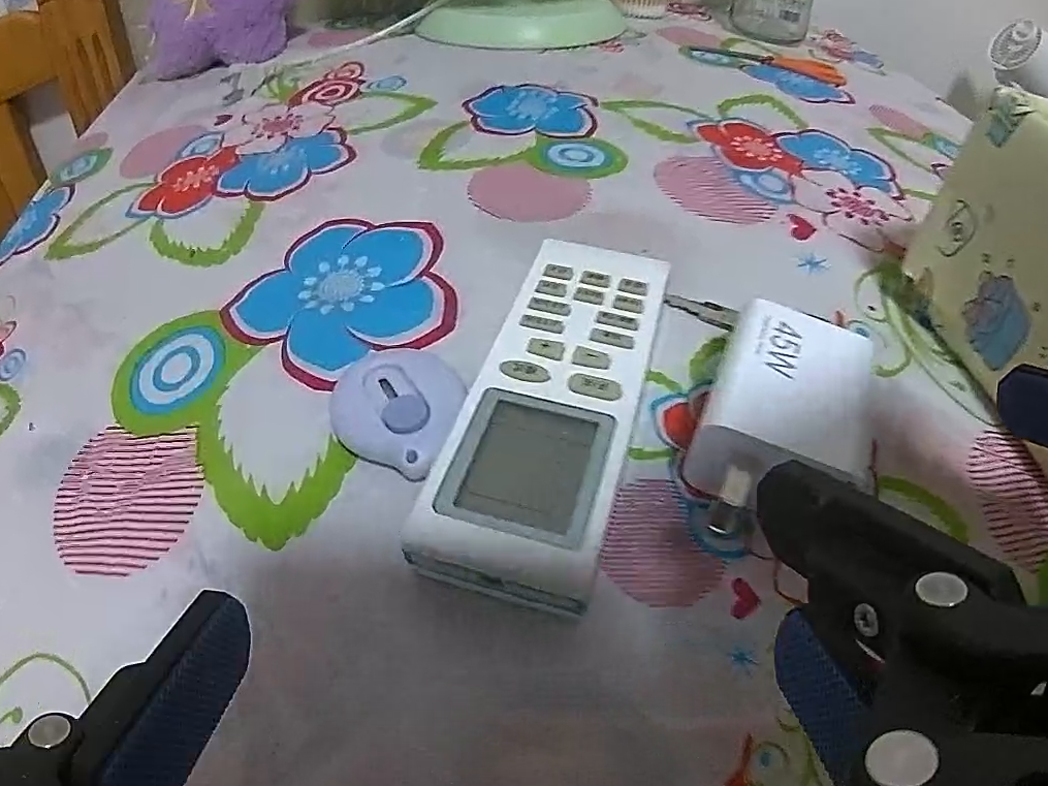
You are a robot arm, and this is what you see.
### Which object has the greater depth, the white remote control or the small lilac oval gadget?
I think the small lilac oval gadget.

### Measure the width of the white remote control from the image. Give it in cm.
It measures about 4.2 cm.

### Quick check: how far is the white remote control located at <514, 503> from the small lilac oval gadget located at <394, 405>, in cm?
Just about 5.0 cm.

